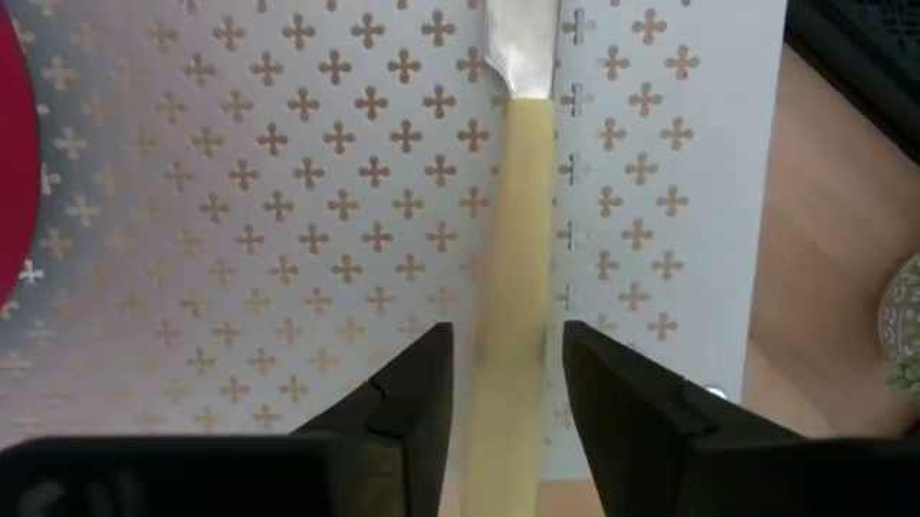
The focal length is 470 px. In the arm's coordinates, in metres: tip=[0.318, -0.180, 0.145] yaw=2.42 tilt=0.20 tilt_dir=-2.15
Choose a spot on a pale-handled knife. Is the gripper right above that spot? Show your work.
Pale-handled knife: at (513, 287)
Spot straight below the gripper: (507, 341)
Offset right in the picture ~ 0.001 m
Offset up in the picture ~ 0.014 m
Picture right, in the arm's axes = (cos(yaw), sin(yaw)) = (cos(2.42), sin(2.42)) = (-0.751, 0.661)
Picture up, in the arm's axes = (-sin(yaw), cos(yaw)) = (-0.661, -0.751)
Move = offset right * picture right + offset up * picture up = 0.001 * (-0.751, 0.661) + 0.014 * (-0.661, -0.751) = (-0.010, -0.010) m
New position = tip + move = (0.318, -0.180) + (-0.010, -0.010) = (0.308, -0.190) m
Length of the move = sqrt((-0.010)**2 + (-0.010)**2) = 0.014 m
Lined up (within 0.02 m)? 0.014 < 0.02, so yes
